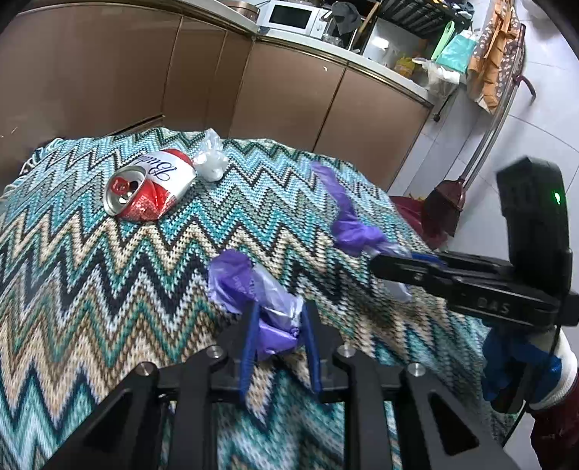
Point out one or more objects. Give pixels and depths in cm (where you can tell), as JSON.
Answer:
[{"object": "crumpled clear plastic wrapper", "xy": [211, 160]}, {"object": "microwave", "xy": [290, 16]}, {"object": "zigzag cloth", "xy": [92, 275], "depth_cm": 12.4}, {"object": "purple plastic bag", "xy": [242, 282], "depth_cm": 12.0}]

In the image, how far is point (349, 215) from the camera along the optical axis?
0.169m

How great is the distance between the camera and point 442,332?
0.193m

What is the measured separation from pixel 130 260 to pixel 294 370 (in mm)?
143

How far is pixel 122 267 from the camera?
140mm

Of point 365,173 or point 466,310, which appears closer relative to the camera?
point 466,310

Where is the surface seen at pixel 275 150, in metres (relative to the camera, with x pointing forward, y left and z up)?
(0.374, 0.023, 0.142)

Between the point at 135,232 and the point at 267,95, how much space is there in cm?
106.8

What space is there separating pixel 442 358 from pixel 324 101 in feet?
3.613

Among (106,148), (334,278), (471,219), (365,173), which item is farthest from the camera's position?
(365,173)

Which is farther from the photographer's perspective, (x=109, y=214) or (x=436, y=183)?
(x=436, y=183)

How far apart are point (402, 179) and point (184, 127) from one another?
1.004 m

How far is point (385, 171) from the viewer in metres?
1.134

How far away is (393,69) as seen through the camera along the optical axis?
44.48 inches

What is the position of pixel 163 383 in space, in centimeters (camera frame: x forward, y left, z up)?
(5.9, 4.2, -5.0)

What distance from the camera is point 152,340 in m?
0.114

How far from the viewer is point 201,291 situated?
153 mm

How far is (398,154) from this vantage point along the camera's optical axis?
1062 millimetres
